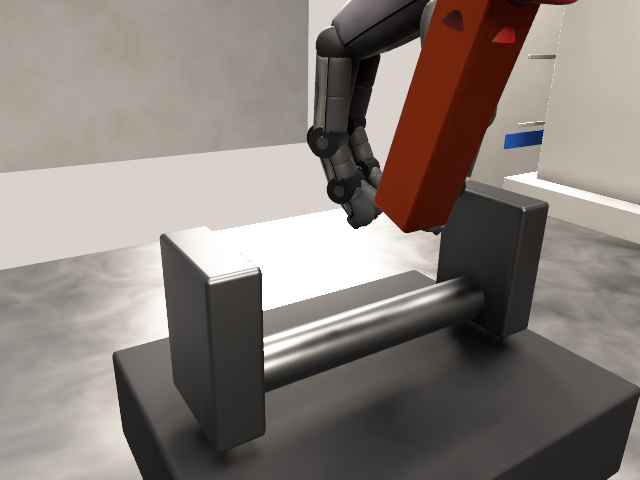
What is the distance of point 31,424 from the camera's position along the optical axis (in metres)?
0.291

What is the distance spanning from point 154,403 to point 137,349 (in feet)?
0.137

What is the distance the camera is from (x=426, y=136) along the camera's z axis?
0.526 ft

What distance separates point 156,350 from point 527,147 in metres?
2.260

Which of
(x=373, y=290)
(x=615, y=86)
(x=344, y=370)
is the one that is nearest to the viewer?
(x=344, y=370)

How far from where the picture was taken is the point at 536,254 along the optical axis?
0.233 m

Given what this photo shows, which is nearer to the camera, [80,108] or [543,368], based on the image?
[543,368]

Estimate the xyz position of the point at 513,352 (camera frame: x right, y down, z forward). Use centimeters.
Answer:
(8.8, 5.1, 24.3)

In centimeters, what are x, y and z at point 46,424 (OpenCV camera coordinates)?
(-14.9, 10.0, 29.1)

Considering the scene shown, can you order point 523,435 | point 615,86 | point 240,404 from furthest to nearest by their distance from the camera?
point 615,86
point 523,435
point 240,404

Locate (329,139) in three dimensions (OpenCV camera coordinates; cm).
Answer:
(0.4, -4.1, 22.0)

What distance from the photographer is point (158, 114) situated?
4.732 m

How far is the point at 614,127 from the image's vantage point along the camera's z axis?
3.849 ft

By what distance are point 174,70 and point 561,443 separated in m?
4.948

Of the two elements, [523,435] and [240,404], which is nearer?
[240,404]

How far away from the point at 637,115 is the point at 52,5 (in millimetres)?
4261

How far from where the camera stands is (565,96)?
4.122 ft

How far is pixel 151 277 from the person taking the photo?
46.9 centimetres

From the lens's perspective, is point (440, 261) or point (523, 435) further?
point (440, 261)

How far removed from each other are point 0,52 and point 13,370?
176.69 inches

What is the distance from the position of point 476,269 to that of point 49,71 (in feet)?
15.398

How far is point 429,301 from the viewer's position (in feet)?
0.755

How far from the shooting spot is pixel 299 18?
203.54 inches
